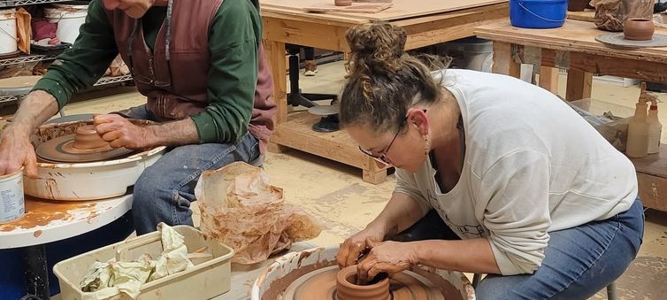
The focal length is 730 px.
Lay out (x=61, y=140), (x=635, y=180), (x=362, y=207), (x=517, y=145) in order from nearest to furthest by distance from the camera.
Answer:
1. (x=517, y=145)
2. (x=635, y=180)
3. (x=61, y=140)
4. (x=362, y=207)

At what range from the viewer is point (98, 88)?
595 cm

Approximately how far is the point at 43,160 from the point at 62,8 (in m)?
3.64

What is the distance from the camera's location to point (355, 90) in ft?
4.97

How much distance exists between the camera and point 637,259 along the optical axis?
3145mm

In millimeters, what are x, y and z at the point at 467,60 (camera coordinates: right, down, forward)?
(887, -593, 4822)

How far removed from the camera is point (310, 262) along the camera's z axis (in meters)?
1.73

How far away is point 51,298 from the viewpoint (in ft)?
7.22

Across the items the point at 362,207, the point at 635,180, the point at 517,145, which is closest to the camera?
the point at 517,145

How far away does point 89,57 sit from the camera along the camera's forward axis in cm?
252

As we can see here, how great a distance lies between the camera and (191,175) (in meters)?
2.11

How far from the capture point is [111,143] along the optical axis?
2052 millimetres

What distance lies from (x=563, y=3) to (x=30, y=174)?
8.41ft

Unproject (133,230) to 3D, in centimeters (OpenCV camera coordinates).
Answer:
(-63, 25, 228)

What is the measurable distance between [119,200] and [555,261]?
45.1 inches

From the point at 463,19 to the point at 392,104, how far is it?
8.97 ft

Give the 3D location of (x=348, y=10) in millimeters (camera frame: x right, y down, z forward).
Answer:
(81, -742, 3837)

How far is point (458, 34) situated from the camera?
407 centimetres

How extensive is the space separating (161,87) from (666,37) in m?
2.16

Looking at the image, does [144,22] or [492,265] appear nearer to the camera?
[492,265]

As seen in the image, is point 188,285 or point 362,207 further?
point 362,207

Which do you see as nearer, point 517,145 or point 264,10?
point 517,145

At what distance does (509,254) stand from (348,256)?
0.36 m
